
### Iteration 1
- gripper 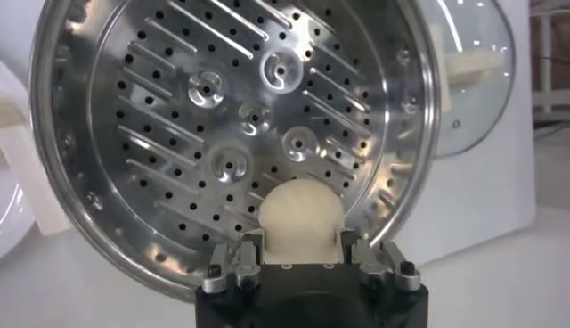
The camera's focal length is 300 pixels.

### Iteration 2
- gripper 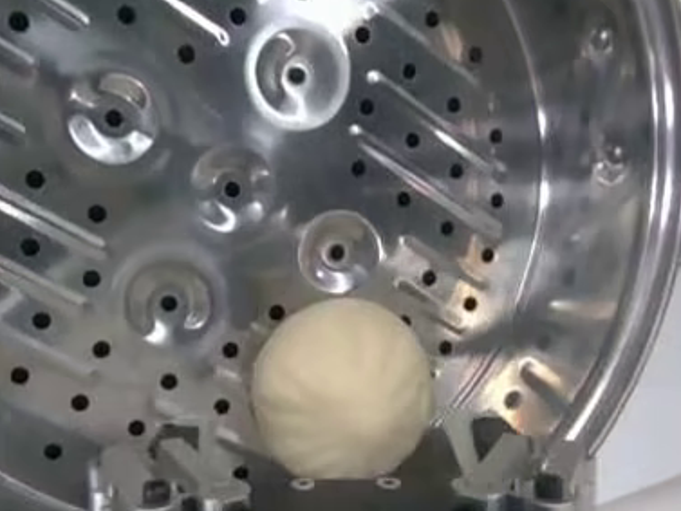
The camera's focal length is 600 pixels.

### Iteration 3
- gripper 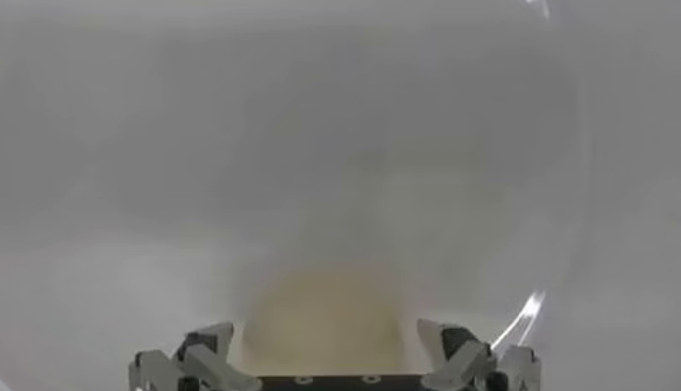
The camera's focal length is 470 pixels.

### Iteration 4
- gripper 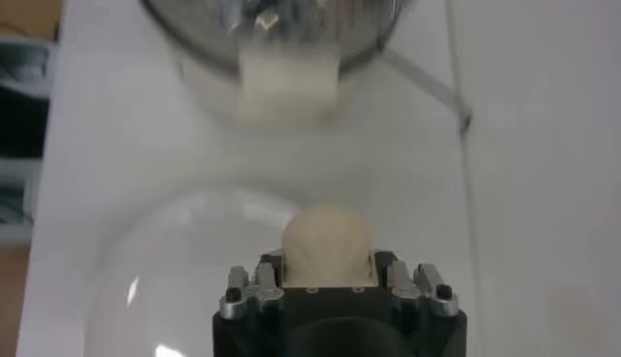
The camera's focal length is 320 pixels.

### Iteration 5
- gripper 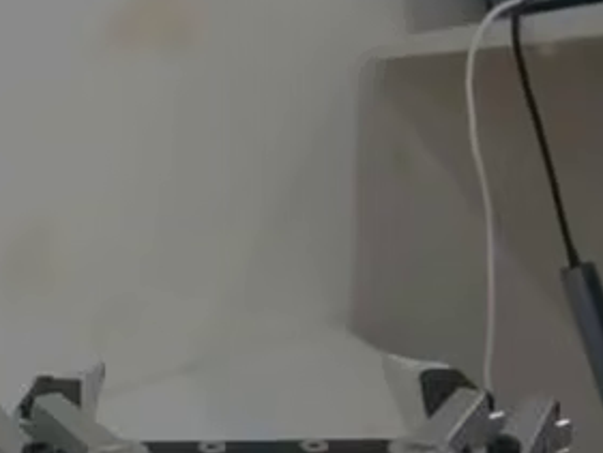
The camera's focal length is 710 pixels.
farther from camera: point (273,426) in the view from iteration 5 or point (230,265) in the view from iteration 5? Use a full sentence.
As for point (273,426) in the view from iteration 5 and point (230,265) in the view from iteration 5, the farther away is point (230,265) in the view from iteration 5.

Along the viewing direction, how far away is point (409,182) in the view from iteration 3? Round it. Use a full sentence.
Seen from the camera, point (409,182) in the view from iteration 3 lies at a depth of 9 inches.

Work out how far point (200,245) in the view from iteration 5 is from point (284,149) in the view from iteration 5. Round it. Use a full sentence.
Measured point to point, point (200,245) in the view from iteration 5 and point (284,149) in the view from iteration 5 are 4 inches apart.

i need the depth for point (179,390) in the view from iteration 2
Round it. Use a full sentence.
The distance from the camera to point (179,390) in the view from iteration 2 is 10 inches.

